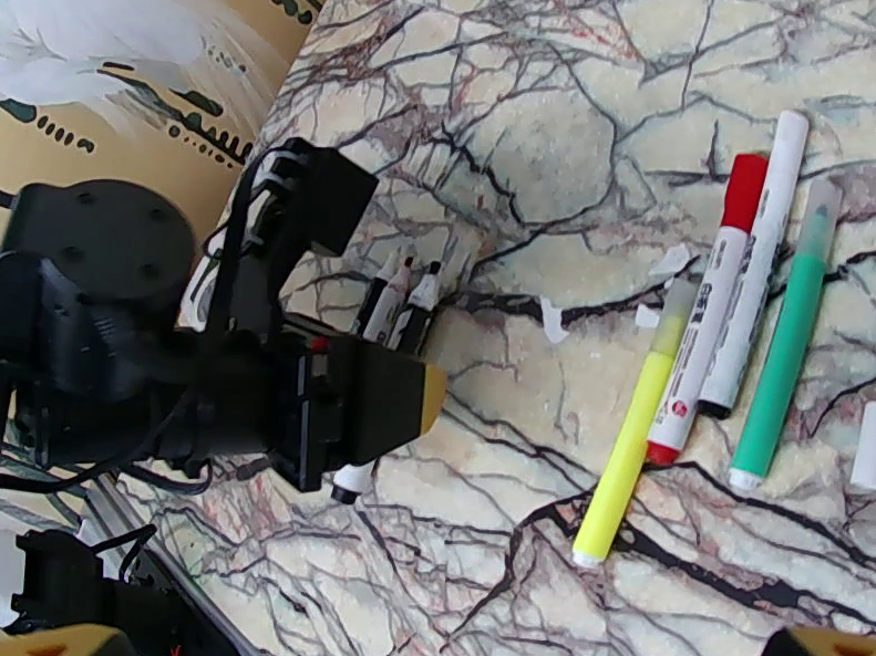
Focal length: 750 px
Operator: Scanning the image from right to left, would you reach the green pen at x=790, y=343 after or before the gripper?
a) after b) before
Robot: b) before
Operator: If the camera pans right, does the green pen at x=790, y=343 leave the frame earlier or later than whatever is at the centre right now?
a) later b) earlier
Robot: a) later
